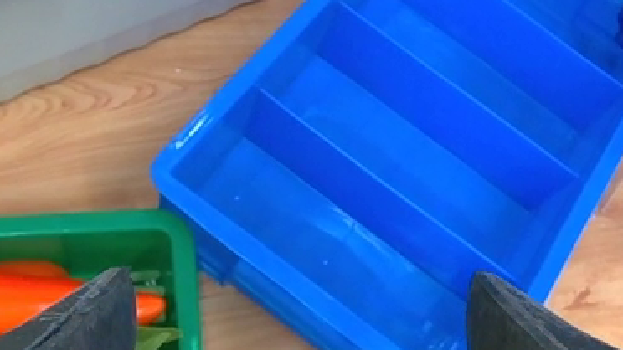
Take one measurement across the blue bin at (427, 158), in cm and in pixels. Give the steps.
Actual size ≈ 19.7 cm
Edge pixels: (296, 12), (580, 230)
Size in pixels = √((580 - 296)² + (230 - 12)²) = 358 px
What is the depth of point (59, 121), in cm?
43.8
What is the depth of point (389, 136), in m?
0.479
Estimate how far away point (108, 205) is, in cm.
42.5
